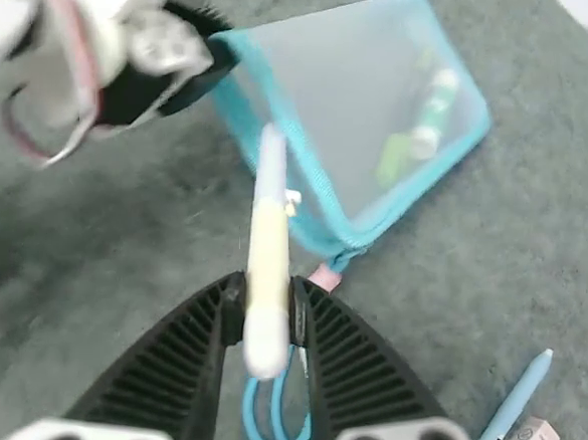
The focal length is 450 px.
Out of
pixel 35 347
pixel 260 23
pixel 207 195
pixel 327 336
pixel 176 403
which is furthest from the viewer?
pixel 260 23

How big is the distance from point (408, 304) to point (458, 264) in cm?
5.1

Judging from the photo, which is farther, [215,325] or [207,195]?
[207,195]

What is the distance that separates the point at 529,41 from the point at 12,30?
1.318ft

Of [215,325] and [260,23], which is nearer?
[215,325]

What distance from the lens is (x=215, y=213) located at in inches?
11.34

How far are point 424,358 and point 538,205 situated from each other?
0.512 ft

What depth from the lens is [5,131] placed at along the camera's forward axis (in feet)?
0.885

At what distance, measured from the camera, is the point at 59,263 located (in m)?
0.259

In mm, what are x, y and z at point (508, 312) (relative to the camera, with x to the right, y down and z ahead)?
(151, 66, 320)

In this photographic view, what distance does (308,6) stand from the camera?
349 mm

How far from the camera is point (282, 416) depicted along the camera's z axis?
267 mm

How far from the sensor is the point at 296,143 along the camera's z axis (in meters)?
0.233

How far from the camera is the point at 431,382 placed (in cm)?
29.4

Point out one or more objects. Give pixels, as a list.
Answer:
- looped blue cord (278, 419)
- white pen (266, 226)

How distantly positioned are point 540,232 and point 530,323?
0.234 feet

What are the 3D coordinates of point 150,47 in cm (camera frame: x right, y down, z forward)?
(-4.8, -5.7, 15.1)

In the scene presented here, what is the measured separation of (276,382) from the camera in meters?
0.268
